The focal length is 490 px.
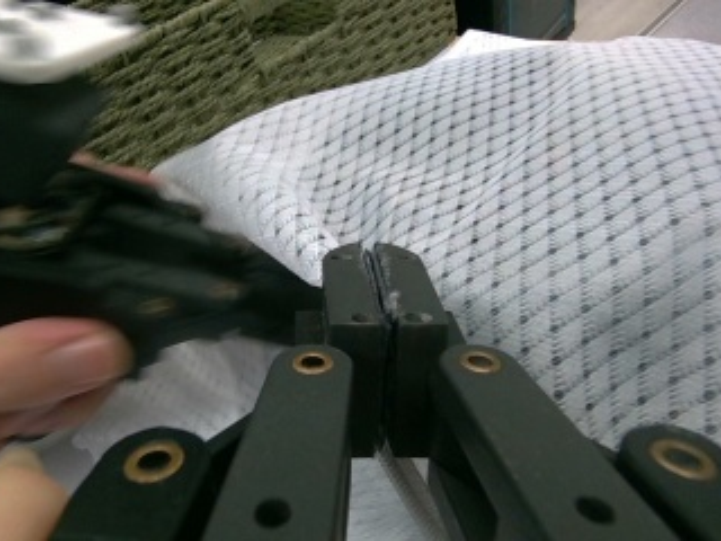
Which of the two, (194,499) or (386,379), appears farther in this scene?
(386,379)

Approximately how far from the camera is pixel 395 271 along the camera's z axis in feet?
0.323

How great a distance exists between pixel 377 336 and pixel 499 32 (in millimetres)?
1651

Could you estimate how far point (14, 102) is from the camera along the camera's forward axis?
0.115m

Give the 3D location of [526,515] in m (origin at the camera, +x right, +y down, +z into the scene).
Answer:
(0.016, 0.024, 0.049)

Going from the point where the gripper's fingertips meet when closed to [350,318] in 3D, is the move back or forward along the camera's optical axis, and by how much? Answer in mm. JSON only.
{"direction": "back", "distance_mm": 30}

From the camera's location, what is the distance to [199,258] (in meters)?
0.164

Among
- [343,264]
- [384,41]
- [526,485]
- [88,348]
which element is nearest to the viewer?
[526,485]

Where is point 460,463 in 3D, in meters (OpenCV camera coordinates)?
(0.014, 0.027, 0.069)

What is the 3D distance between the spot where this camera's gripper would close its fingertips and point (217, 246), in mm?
75

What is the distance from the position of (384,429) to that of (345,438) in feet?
0.094

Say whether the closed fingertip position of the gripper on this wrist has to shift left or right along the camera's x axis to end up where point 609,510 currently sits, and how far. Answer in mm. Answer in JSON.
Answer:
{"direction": "right", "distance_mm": 21}

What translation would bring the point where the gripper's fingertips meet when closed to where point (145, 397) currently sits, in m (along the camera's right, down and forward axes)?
(-0.101, 0.051, 0.103)

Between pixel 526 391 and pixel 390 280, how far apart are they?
3.6 cm

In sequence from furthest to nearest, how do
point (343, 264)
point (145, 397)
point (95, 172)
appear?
point (145, 397), point (95, 172), point (343, 264)

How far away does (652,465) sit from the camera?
0.183 ft

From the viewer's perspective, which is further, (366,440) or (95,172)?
(95,172)

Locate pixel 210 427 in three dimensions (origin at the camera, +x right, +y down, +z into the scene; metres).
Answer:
(-0.065, 0.068, 0.209)

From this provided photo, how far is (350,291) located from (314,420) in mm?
35

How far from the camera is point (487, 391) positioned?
65 millimetres

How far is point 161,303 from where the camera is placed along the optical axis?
142mm

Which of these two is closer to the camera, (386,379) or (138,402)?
(386,379)

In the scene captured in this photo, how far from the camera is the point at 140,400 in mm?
216

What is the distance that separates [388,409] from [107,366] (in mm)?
89

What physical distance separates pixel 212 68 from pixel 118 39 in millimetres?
172

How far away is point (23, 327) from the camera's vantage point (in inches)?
4.92

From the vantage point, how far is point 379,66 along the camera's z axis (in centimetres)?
40.0
